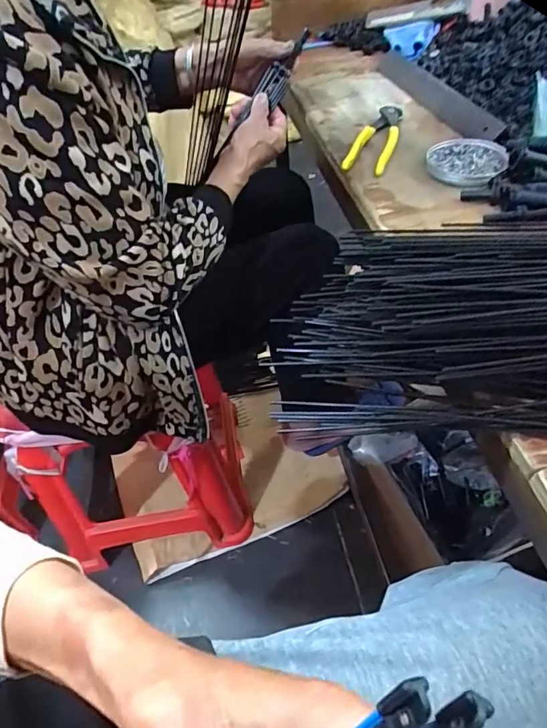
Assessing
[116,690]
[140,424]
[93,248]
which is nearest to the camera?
[116,690]

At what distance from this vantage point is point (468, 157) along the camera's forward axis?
559 millimetres

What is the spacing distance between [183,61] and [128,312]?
0.434 metres

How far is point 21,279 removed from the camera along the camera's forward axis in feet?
1.665

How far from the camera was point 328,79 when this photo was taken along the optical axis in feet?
2.505

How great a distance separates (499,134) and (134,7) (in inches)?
64.84

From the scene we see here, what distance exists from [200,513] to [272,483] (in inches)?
8.91

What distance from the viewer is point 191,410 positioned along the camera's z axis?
0.659 metres

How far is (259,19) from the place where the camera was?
5.782 ft

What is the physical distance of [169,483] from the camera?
110.1 cm

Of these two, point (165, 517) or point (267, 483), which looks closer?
point (165, 517)

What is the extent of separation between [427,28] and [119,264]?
0.702 m

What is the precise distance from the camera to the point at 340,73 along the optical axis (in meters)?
0.786

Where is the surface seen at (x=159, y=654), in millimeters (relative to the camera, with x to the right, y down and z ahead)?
(-47, 121, 199)

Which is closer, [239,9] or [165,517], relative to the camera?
[239,9]

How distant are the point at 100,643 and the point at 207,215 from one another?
464 millimetres

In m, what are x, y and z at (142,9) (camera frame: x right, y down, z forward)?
(-0.465, -1.265, 1.703)

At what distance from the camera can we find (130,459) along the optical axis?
1.155 meters

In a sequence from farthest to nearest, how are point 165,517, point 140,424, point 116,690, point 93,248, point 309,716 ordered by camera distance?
point 165,517 > point 140,424 > point 93,248 > point 116,690 > point 309,716

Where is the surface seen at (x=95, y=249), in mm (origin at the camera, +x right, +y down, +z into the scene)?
(-171, -110, 459)

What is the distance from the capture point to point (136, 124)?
506 millimetres

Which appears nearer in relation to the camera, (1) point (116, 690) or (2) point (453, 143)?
(1) point (116, 690)

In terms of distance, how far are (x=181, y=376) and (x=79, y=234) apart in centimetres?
23.3
